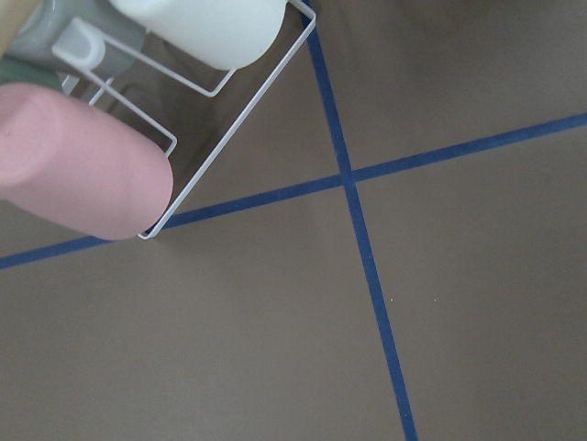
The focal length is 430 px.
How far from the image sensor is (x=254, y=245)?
354 millimetres

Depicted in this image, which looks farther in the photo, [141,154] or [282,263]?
[282,263]

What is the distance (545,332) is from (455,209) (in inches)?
4.89

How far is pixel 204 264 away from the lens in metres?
0.36

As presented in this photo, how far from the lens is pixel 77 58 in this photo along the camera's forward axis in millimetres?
195

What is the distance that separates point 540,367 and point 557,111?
8.09 inches

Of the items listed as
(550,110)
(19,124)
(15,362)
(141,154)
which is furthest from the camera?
(15,362)

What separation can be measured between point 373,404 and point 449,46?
11.68 inches

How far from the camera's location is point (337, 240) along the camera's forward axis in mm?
350

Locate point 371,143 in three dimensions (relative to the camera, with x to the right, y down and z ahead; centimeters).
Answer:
(6.2, -6.4, 34.4)

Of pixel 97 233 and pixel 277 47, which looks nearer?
pixel 97 233

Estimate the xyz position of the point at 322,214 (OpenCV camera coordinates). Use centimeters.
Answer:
(2.3, -0.7, 34.9)

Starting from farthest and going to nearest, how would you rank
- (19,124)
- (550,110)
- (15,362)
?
(15,362) > (550,110) > (19,124)

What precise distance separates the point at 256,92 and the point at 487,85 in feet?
0.60

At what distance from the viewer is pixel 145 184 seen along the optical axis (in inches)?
10.17

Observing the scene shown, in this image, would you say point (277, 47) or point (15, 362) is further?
point (15, 362)

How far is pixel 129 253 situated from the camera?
1.179ft

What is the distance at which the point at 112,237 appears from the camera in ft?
0.91

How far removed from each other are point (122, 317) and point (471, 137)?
32.4cm

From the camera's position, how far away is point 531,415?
13.76 inches

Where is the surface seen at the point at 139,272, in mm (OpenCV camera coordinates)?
(-130, 42, 360)

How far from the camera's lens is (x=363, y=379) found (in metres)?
0.35

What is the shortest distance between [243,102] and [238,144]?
1.35 inches
